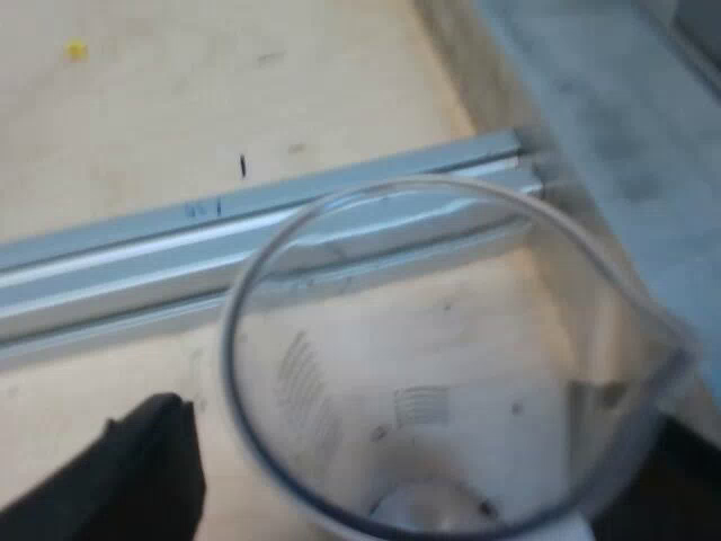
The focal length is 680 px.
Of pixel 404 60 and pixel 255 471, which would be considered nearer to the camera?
pixel 255 471

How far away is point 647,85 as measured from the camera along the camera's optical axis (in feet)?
0.66

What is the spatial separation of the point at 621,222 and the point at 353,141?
0.13 metres

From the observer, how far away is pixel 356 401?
203 millimetres

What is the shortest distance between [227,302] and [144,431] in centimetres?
11.9

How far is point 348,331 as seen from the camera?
217 millimetres

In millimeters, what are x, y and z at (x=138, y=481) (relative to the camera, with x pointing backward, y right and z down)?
(-88, -29, 25)

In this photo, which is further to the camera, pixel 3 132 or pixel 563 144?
pixel 3 132

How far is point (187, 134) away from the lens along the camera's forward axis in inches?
10.91

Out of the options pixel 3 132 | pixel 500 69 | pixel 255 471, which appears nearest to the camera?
pixel 255 471

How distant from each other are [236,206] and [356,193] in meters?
0.04

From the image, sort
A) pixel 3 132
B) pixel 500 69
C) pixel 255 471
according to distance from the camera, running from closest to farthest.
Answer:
pixel 255 471 < pixel 500 69 < pixel 3 132

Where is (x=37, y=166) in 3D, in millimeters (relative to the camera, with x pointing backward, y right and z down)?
(-272, -131, -48)

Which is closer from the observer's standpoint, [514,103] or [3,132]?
[514,103]

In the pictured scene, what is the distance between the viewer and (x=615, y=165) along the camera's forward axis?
0.18m

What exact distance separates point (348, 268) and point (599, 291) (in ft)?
0.25

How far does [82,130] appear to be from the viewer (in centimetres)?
28.3

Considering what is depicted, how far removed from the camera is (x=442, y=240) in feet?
0.71

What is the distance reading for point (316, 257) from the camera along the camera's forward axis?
0.21 metres

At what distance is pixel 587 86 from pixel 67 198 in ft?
0.62

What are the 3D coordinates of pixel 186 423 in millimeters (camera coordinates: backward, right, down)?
(-106, -28, 21)

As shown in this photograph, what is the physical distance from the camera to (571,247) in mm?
197

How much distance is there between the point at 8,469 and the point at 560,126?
0.608 ft
